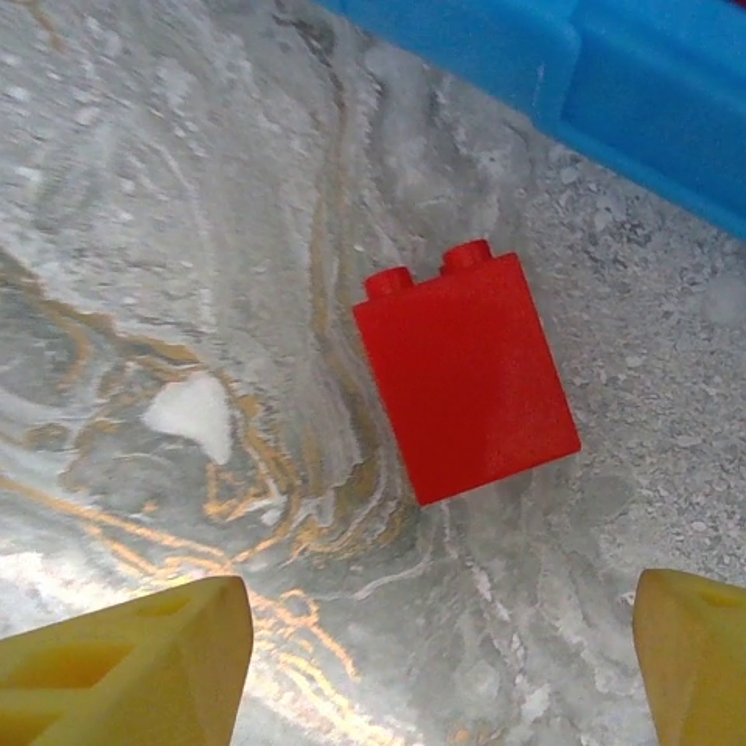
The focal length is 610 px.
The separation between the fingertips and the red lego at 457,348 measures 4.3 cm.
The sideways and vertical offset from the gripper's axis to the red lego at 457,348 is 0.3 cm right and 3.0 cm up.
